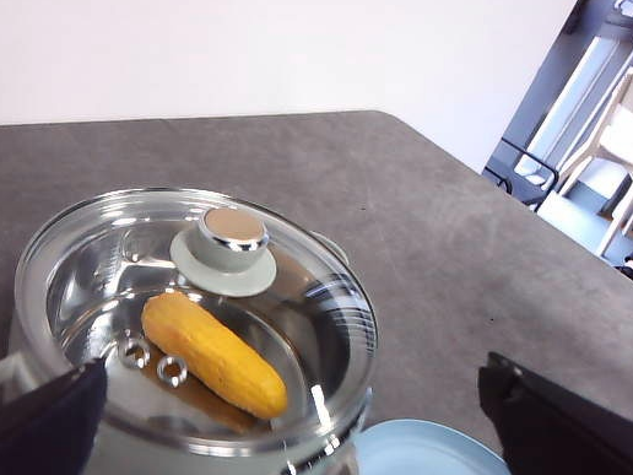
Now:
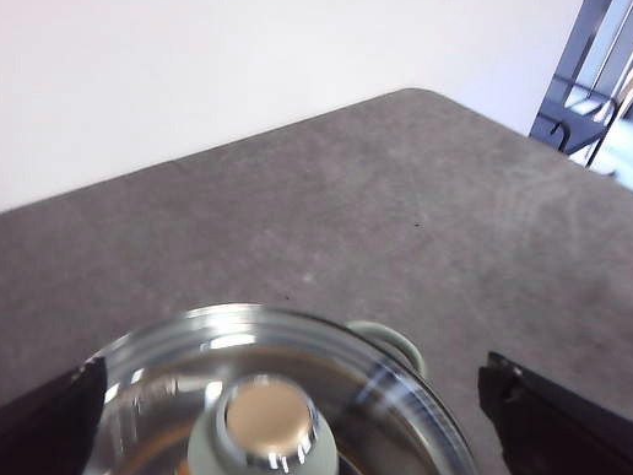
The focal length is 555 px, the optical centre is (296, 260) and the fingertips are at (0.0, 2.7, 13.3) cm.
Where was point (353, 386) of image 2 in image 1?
[292, 265]
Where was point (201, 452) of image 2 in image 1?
[182, 249]
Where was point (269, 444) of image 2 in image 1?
[231, 238]
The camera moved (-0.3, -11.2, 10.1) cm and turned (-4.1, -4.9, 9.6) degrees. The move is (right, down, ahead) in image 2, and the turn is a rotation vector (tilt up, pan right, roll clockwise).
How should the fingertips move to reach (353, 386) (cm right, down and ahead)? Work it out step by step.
Same point in image 1: (292, 265)
Lens distortion: small
Corrected for the turn = (292, 265) rotated by (4.1, 4.9, -9.6) degrees = (337, 222)
Disparity in y = 222 - 386 = -164 px
Pixels from centre = 222 - 260 = -38 px
Depth = (focal length * move down - pixels from centre * move ahead) / disparity = (555 * (-11.2) - (-38) * 10.1) / (-164) = (-6216 - (-383.8)) / (-164) = -5832.2 / (-164) = 35.6 cm
Right of the camera = (x - centre x) * depth / focal length = (353 - 296) * 35.6 / 555 = 3.7 cm
Down from the camera = (y - centre y) * depth / focal length = (386 - 260) * 35.6 / 555 = 8.1 cm
From the fingertips = (right, down, depth) - fingertips = (3.7, 8.1, 35.6) - (0.0, 2.7, 13.3) = (3.7, 5.4, 22.3) cm
Between the fingers? no
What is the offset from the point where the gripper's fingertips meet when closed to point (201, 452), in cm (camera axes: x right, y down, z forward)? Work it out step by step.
Same point in image 1: (182, 249)
Lens distortion: small
Corrected for the turn = (182, 249) rotated by (4.1, 4.9, -9.6) degrees = (227, 225)
Disparity in y = 225 - 452 = -227 px
Pixels from centre = 225 - 260 = -35 px
Depth = (focal length * move down - pixels from centre * move ahead) / disparity = (555 * (-11.2) - (-35) * 10.1) / (-227) = (-6216 - (-353.5)) / (-227) = -5862.5 / (-227) = 25.8 cm
Right of the camera = (x - centre x) * depth / focal length = (201 - 296) * 25.8 / 555 = -4.4 cm
Down from the camera = (y - centre y) * depth / focal length = (452 - 260) * 25.8 / 555 = 8.9 cm
From the fingertips = (right, down, depth) - fingertips = (-4.4, 8.9, 25.8) - (0.0, 2.7, 13.3) = (-4.4, 6.2, 12.5) cm
Between the fingers? no
